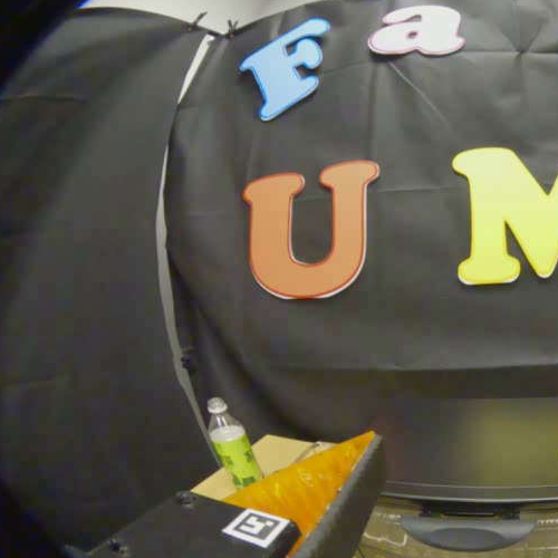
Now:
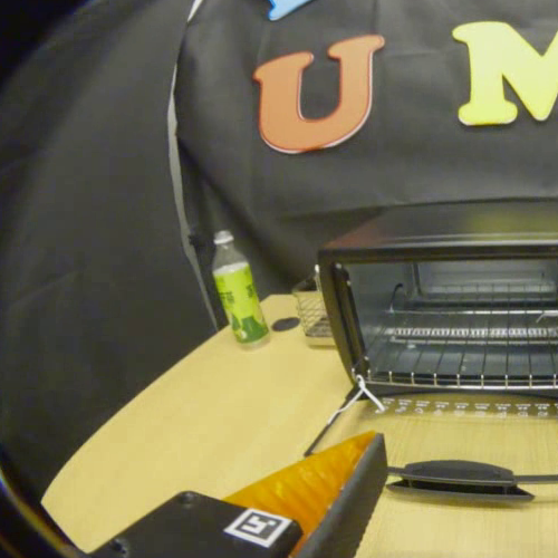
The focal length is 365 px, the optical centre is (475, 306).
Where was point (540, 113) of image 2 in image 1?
[544, 269]
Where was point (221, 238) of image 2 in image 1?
[215, 406]
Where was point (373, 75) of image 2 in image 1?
[367, 213]
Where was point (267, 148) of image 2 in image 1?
[259, 289]
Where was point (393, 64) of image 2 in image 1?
[388, 201]
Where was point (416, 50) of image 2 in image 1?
[413, 184]
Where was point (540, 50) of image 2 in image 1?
[546, 186]
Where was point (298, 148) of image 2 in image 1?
[291, 295]
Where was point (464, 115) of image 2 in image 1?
[464, 273]
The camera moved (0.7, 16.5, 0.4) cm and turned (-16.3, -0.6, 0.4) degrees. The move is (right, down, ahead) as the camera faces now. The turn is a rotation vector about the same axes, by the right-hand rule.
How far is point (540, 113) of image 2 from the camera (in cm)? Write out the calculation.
Match in image 1: (544, 269)
Lens distortion: too large to triangulate
Estimated depth ≈ 61.0 cm
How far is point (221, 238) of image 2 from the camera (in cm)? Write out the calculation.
Match in image 1: (215, 406)
Lens distortion: too large to triangulate
Estimated depth ≈ 43.0 cm
